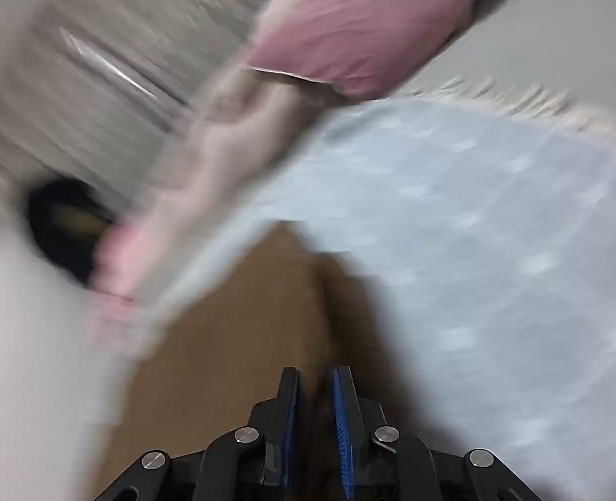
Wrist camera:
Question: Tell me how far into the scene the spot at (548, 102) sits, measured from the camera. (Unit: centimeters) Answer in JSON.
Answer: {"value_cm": 19.7}

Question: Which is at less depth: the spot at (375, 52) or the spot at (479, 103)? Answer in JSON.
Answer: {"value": "spot at (479, 103)"}

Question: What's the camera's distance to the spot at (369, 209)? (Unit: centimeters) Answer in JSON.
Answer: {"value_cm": 30.4}

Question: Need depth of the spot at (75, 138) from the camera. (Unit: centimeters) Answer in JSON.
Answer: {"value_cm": 164.8}

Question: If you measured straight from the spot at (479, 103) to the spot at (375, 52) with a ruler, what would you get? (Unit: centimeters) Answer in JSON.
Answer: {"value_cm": 25.8}

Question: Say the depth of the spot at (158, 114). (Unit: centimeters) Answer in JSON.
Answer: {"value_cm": 179.6}

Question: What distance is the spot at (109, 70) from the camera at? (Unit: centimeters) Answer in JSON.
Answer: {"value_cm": 150.5}

